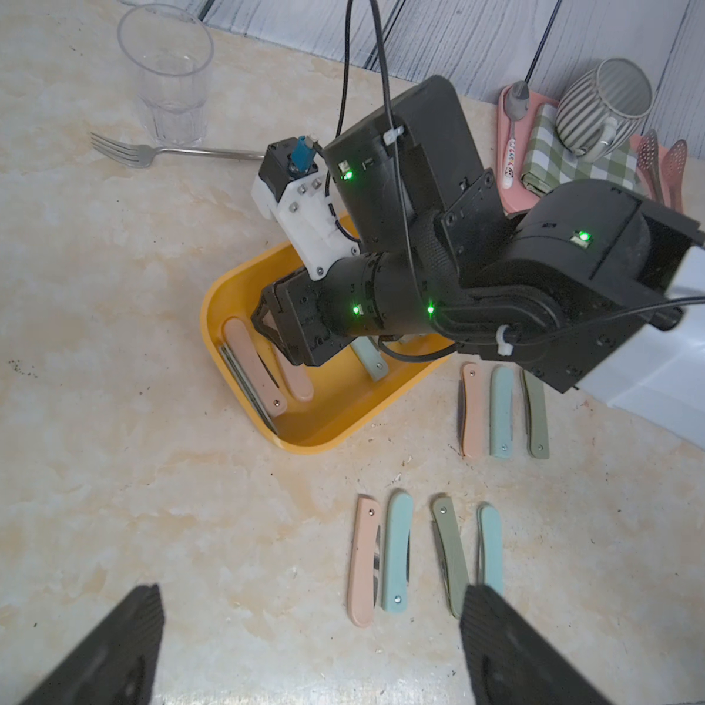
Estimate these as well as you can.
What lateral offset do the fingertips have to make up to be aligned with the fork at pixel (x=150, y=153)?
Roughly 0.154 m left.

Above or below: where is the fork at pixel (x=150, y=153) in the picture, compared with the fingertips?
In the picture, the fork at pixel (x=150, y=153) is above the fingertips.

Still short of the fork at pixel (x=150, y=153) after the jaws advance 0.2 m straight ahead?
yep

